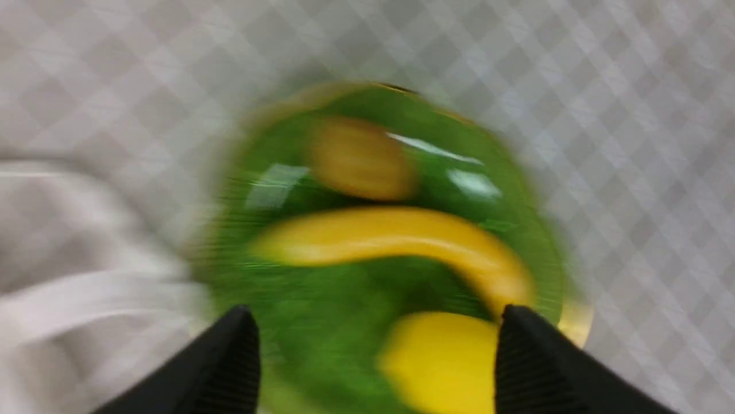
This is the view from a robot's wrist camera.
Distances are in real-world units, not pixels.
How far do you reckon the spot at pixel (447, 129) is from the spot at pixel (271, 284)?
0.153 metres
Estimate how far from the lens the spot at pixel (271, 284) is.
0.318 metres
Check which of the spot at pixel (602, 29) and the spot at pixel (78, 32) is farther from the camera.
the spot at pixel (602, 29)
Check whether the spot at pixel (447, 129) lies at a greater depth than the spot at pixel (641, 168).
no
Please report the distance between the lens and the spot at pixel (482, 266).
0.312 metres
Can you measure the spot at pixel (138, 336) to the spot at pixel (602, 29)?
0.397 metres
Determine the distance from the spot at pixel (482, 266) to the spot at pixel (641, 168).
0.186 metres
